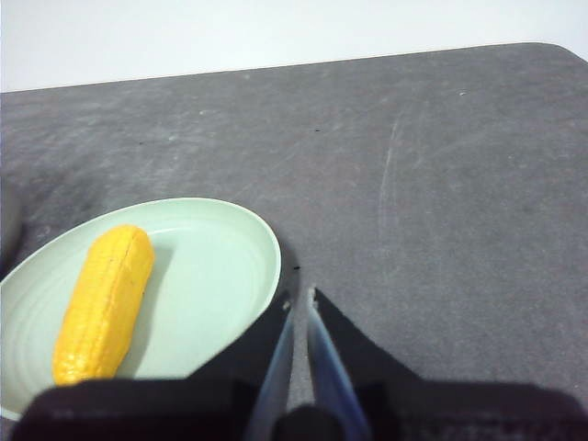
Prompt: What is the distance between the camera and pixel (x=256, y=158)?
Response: 46.3 centimeters

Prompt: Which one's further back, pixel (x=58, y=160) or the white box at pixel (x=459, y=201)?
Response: white box not found

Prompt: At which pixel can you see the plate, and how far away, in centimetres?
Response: (x=221, y=266), 31.4 centimeters

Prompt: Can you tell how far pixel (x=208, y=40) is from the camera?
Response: 73.6 centimeters

